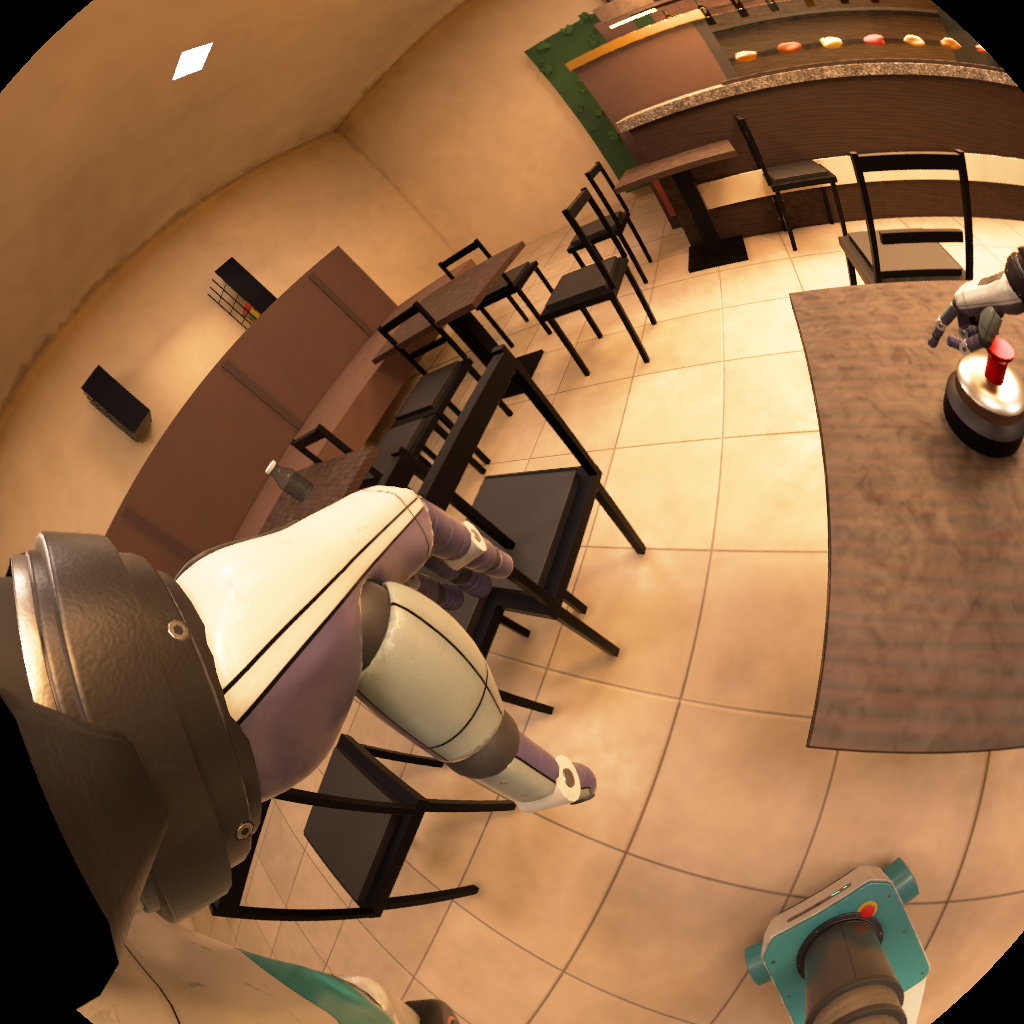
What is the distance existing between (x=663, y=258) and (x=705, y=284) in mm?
732

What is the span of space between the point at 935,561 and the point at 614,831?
3.575 feet

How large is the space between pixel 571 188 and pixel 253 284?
4132 mm

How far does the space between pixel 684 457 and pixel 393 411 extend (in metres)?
3.211

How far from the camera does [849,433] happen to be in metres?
0.399

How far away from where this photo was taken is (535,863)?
924mm

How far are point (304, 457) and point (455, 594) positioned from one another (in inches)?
104.91

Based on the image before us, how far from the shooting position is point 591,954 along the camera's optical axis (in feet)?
2.064

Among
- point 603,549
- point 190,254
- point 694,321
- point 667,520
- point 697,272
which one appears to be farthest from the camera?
point 190,254

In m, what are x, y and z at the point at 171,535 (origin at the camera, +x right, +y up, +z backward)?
(-2.709, -0.187, -2.358)

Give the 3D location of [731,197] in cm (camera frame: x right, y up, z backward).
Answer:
(149.8, 214.7, -182.7)

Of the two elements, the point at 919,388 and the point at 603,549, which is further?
the point at 603,549

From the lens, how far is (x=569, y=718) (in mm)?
1189

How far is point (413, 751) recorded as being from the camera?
4.783ft

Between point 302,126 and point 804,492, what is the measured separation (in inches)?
254.37

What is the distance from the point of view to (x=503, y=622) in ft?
4.492

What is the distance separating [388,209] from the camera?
463.8 centimetres

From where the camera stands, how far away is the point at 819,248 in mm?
1575

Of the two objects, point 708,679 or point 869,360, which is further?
point 708,679

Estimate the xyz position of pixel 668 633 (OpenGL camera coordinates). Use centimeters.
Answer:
(49.7, -38.6, -116.1)

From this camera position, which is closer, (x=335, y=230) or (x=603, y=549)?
(x=603, y=549)

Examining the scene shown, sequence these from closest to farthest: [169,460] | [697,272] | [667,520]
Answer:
[667,520] → [697,272] → [169,460]

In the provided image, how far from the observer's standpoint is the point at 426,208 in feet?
16.218
